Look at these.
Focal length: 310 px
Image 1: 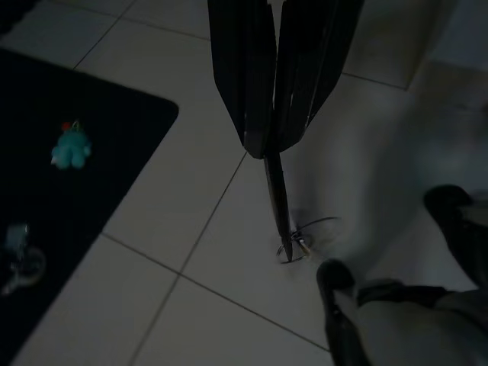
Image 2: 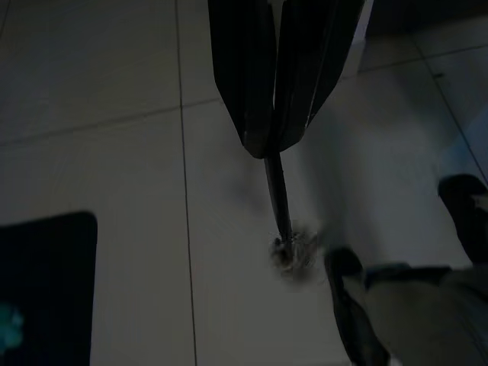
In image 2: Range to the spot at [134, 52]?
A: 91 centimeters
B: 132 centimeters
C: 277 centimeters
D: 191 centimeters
A
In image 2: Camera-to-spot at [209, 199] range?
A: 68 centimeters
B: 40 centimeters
A
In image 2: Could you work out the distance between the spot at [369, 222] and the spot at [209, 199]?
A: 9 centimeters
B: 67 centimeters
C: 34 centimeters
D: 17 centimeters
C
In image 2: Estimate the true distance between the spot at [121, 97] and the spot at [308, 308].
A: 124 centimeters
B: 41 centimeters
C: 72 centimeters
C
